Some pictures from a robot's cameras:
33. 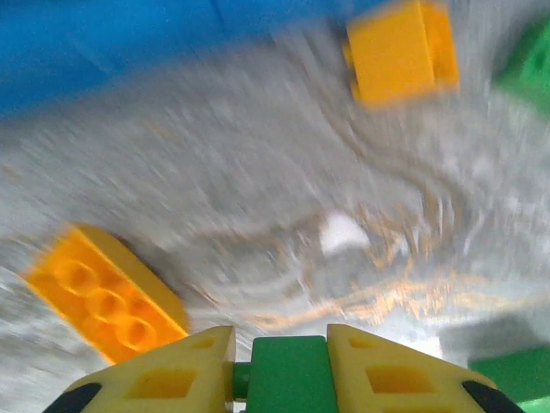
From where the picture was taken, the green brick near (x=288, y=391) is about 0.071 m away.
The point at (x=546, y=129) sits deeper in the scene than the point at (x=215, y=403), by 0.092 m.
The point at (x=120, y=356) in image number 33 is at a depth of 0.145 m.
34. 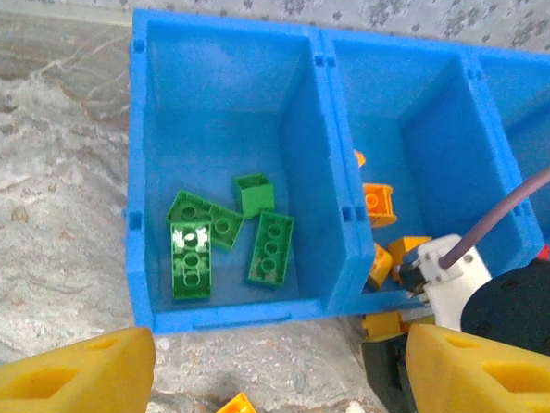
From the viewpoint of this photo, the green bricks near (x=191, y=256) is 0.299 m away.
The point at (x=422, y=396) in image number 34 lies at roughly 0.084 m from the camera.
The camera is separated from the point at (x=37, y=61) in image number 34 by 0.364 m.
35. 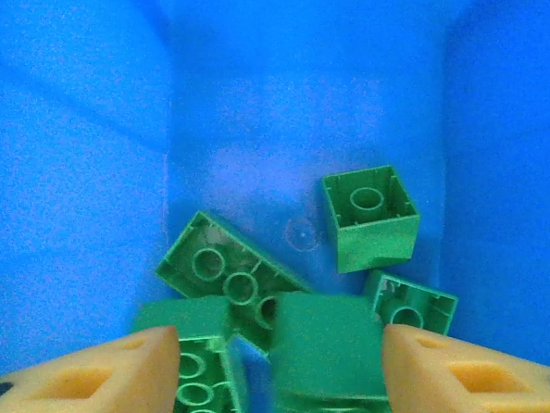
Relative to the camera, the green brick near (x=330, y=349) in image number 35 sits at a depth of 0.110 m.
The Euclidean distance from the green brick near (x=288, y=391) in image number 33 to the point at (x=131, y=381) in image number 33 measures 0.030 m.
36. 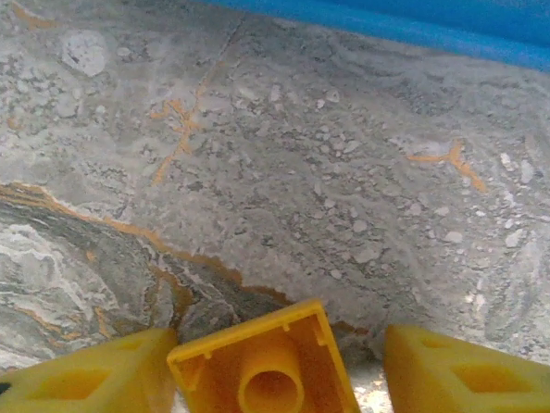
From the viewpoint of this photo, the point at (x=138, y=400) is 0.069 m away.
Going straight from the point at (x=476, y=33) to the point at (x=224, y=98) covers 0.061 m.
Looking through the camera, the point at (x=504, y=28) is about 0.085 m away.
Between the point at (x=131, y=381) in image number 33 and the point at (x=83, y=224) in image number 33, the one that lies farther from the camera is the point at (x=83, y=224) in image number 33.
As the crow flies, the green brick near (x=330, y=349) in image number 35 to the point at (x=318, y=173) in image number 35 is 0.080 m.
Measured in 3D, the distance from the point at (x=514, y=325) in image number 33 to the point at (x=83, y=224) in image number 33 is 0.202 m.
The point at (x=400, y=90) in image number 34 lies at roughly 0.391 m from the camera.
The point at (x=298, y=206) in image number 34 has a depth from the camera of 0.342 m.
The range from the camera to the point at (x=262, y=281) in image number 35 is 0.144 m.
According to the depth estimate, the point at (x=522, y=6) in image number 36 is 0.084 m from the camera.
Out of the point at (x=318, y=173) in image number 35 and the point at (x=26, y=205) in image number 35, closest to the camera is the point at (x=26, y=205) in image number 35.
